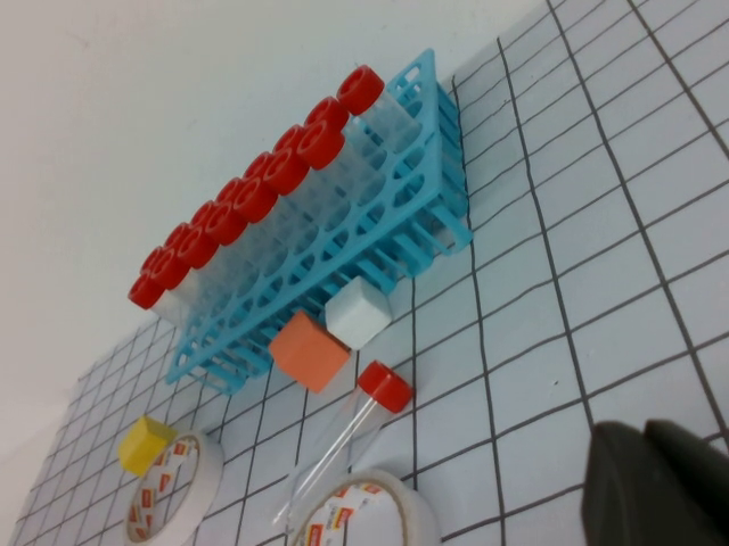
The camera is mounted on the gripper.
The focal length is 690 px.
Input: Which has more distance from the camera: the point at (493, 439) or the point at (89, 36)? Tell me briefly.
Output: The point at (89, 36) is further.
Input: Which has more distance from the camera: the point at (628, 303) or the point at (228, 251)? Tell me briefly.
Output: The point at (228, 251) is further.
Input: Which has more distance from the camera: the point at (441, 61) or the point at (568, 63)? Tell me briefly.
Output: The point at (441, 61) is further.
